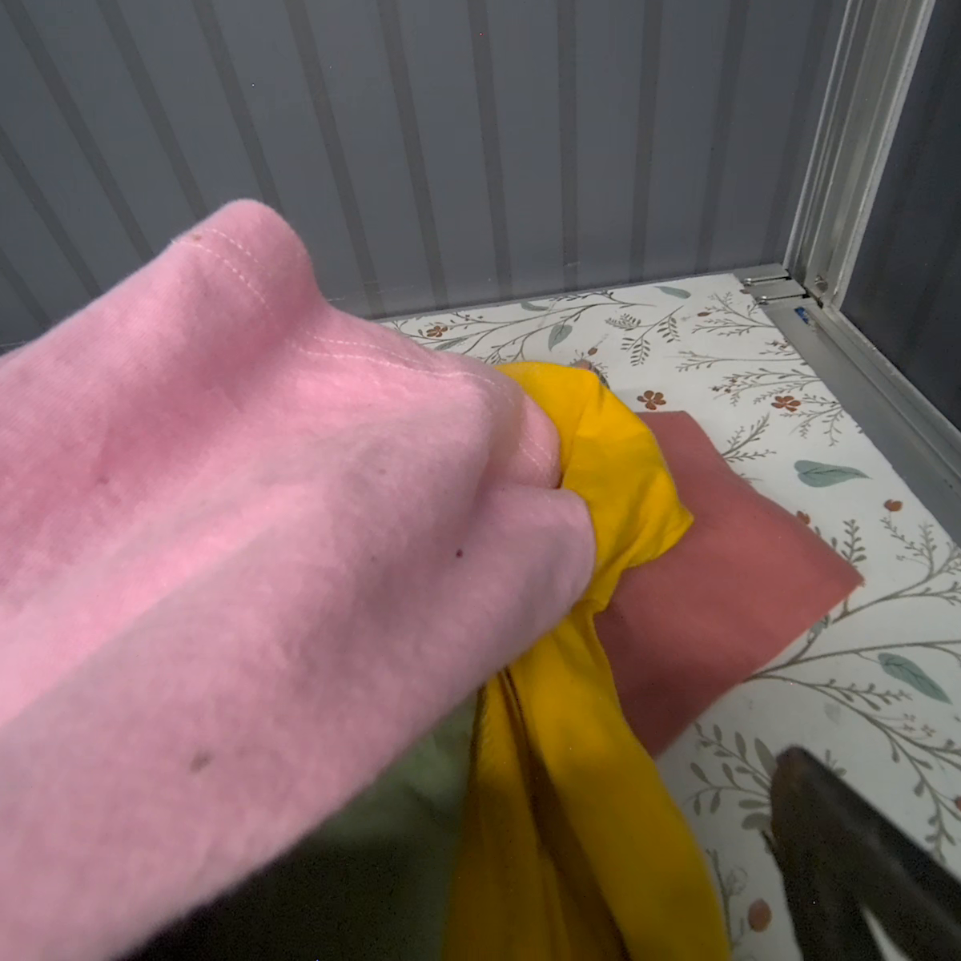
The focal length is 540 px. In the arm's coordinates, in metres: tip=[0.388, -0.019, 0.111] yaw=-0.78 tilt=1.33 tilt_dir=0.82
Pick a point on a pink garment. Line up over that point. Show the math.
Pink garment: pixel (11, 572)
Spot straight below the gripper: (528, 924)
Error right in the picture ≈ -0.092 m
Error up in the picture ≈ 0.029 m
Picture right, in the arm's axes = (cos(yaw), sin(yaw)) = (cos(-0.78), sin(-0.78)) = (0.711, -0.703)
Picture up, in the arm's axes = (-sin(yaw), cos(yaw)) = (0.703, 0.711)
Move = error right × picture right + error up × picture up = -0.092 × (0.711, -0.703) + 0.029 × (0.703, 0.711) = (-0.045, 0.085) m
Target = tip + move = (0.388, -0.019) + (-0.045, 0.085) = (0.343, 0.066) m
Length of the move = √((-0.045)² + 0.085²) = 0.096 m
Lined up before the move (within 0.02 m)? 0.096 ≥ 0.02, so no
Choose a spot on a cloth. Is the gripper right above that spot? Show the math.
Cloth: pixel (710, 609)
Spot straight below the gripper: (528, 924)
Error right in the picture ≈ 0.075 m
Error up in the picture ≈ 0.086 m
Picture right, in the arm's axes = (cos(yaw), sin(yaw)) = (cos(-0.78), sin(-0.78)) = (0.711, -0.703)
Picture up, in the arm's axes = (-sin(yaw), cos(yaw)) = (0.703, 0.711)
Move = error right × picture right + error up × picture up = 0.075 × (0.711, -0.703) + 0.086 × (0.703, 0.711) = (0.114, 0.008) m
Target = tip + move = (0.388, -0.019) + (0.114, 0.008) = (0.502, -0.011) m
Length of the move = √(0.114² + 0.008²) = 0.114 m
Lined up (within 0.02 m)? 0.114 ≥ 0.02, so no
